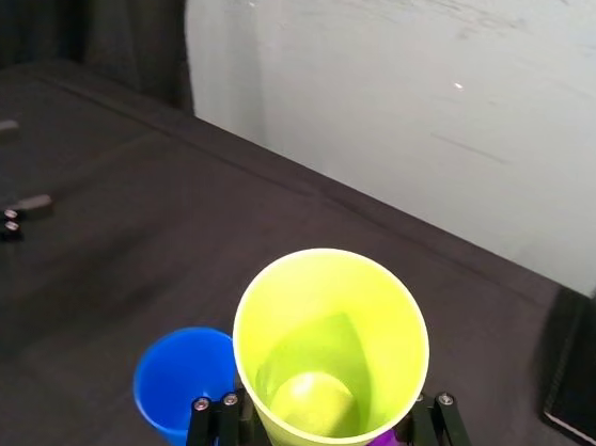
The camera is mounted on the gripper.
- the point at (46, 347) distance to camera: 32.9cm
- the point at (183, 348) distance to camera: 25.9cm
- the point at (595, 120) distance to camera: 54.0cm
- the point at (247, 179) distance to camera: 50.2cm
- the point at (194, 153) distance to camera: 53.8cm
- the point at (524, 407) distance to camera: 31.6cm
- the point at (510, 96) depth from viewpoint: 58.8cm
